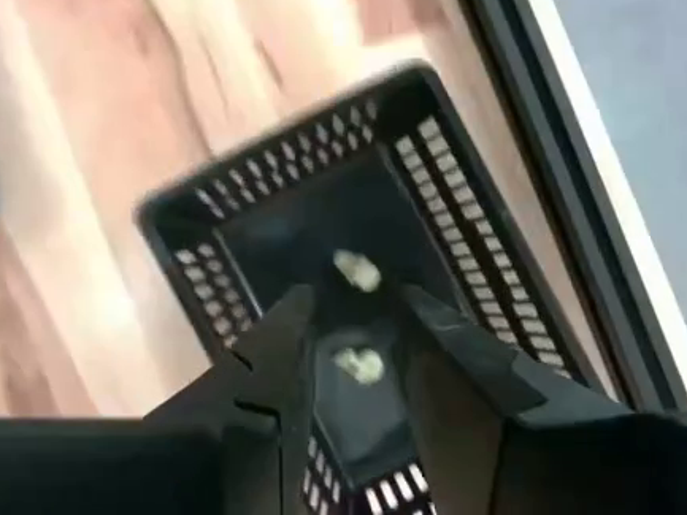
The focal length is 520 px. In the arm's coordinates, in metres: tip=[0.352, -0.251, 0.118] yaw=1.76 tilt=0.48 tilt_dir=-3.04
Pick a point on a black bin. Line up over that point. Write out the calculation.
Black bin: at (360, 181)
Spot straight below the gripper: (331, 300)
Error right in the picture ≈ 0.012 m
Error up in the picture ≈ 0.052 m
Picture right, in the arm's axes = (cos(yaw), sin(yaw)) = (cos(1.76), sin(1.76)) = (-0.188, 0.982)
Picture up, in the arm's axes = (-sin(yaw), cos(yaw)) = (-0.982, -0.188)
Move = error right * picture right + error up * picture up = 0.012 * (-0.188, 0.982) + 0.052 * (-0.982, -0.188) = (-0.053, 0.002) m
Target = tip + move = (0.352, -0.251) + (-0.053, 0.002) = (0.299, -0.249) m
Length of the move = sqrt((-0.053)^2 + 0.002^2) = 0.053 m
Lined up to begin with (within 0.02 m)? 0.053 >= 0.02, so no
